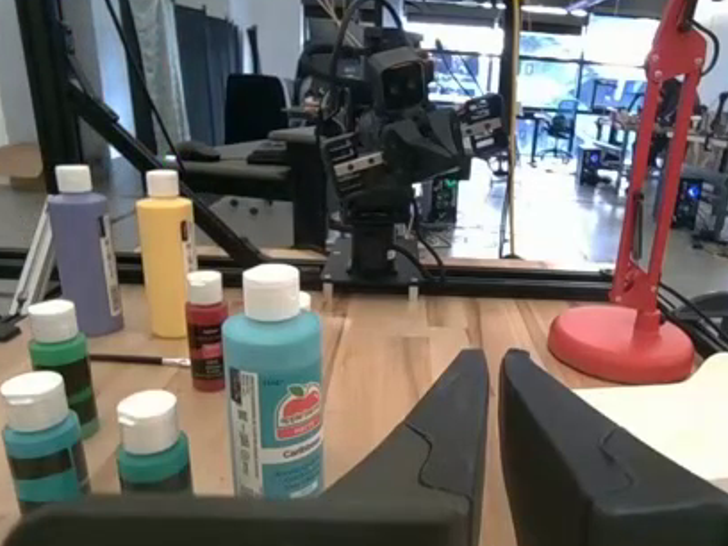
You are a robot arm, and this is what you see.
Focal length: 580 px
### What's the left-right separation from the fingertips to the green bottle located at 57,347 (centimetres)?
Just about 27.2 cm left.

### Give the end-effector-frame move to the white cap located at 148,409, all three parts. I need it in centimetres.
15.6 cm left, 9.6 cm down and 15.1 cm forward.

